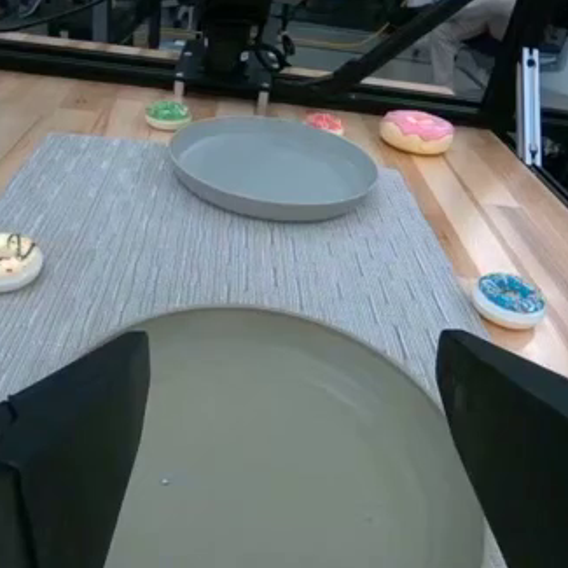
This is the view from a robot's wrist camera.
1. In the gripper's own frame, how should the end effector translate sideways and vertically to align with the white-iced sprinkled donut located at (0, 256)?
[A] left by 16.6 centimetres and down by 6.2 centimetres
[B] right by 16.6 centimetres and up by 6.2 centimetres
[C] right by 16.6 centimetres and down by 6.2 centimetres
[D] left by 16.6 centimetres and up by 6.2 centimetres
[A]
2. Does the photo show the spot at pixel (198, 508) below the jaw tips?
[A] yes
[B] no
[A]
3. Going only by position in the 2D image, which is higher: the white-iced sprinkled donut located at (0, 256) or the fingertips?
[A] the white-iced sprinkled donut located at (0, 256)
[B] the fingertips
[A]
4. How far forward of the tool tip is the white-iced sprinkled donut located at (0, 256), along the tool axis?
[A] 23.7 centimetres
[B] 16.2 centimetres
[A]
